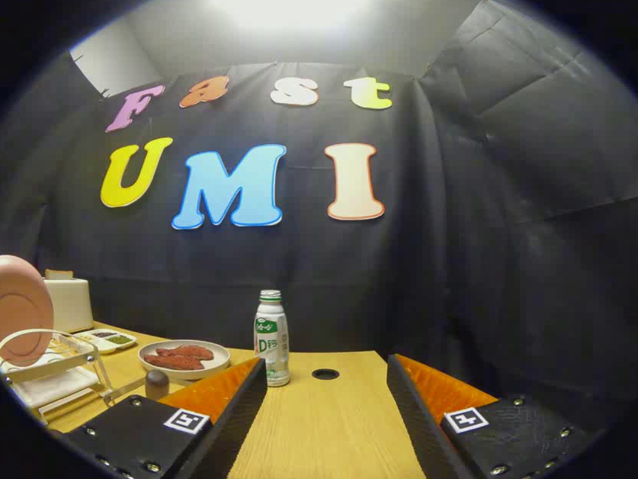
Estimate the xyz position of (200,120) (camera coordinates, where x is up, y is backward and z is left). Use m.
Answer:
(0.517, -0.760, 0.442)

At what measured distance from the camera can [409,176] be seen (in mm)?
754

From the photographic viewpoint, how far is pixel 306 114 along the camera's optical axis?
0.80m

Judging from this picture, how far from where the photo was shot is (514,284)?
0.42m

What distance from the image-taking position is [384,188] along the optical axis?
0.74 metres

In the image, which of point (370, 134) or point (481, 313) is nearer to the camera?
point (481, 313)

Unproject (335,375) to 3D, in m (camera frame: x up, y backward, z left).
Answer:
(-0.283, -0.392, -0.028)

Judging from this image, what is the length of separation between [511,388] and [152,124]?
149.0cm

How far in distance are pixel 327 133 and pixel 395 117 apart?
0.28 m

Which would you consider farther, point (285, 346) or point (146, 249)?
point (146, 249)

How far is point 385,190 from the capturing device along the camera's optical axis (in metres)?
0.74

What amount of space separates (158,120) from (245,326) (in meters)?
0.96

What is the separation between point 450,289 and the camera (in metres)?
0.64

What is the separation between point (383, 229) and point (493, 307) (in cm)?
39.2

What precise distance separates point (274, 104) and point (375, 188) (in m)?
0.53

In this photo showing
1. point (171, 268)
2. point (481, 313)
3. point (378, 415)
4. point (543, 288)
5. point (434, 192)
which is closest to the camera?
point (378, 415)

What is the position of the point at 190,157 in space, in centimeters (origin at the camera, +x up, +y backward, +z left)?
(32.3, -71.9, 42.8)

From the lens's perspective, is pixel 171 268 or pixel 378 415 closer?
pixel 378 415

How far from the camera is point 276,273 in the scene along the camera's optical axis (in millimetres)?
658

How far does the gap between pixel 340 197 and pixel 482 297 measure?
0.50 meters

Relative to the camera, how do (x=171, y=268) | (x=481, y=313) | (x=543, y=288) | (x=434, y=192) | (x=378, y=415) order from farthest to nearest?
(x=434, y=192) → (x=171, y=268) → (x=481, y=313) → (x=543, y=288) → (x=378, y=415)

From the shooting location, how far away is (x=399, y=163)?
2.505 feet

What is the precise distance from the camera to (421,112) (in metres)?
0.78
